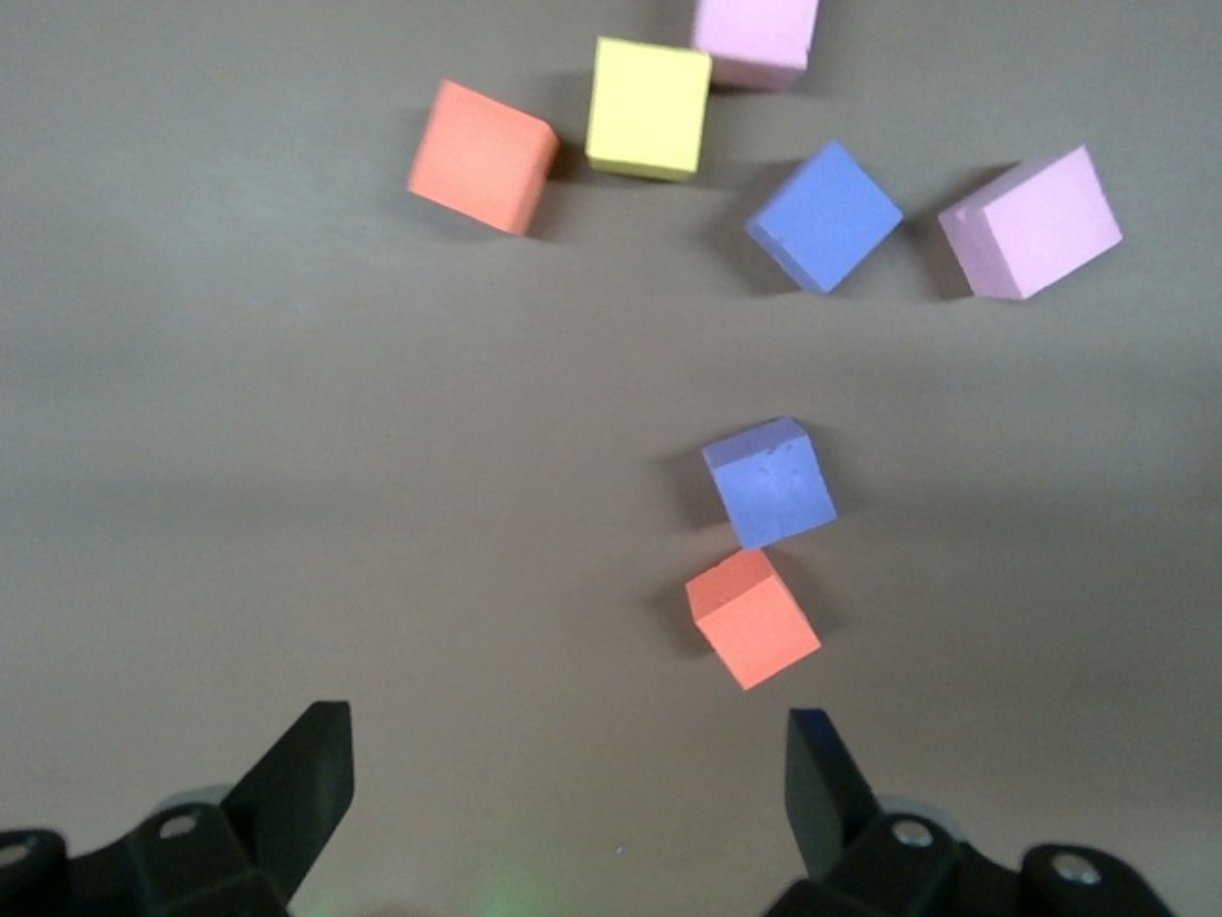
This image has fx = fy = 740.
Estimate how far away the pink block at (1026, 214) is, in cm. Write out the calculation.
Actual span ≈ 7.0 cm
Opposite edges: (1006, 174), (1058, 278)
Span in the image = √((1058 - 1006)² + (278 - 174)²) = 116 px
Depth = focal length · actual span / span in the image = 740 · 7.0 / 116 = 44.7 cm
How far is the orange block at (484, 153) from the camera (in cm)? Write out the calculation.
Actual span ≈ 6.1 cm
Opposite edges: (461, 211), (505, 105)
Span in the image = √((505 - 461)² + (211 - 105)²) = 115 px
Depth = focal length · actual span / span in the image = 740 · 6.1 / 115 = 39.3 cm
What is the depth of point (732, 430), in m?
0.508
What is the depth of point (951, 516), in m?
0.522
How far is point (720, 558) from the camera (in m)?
0.531
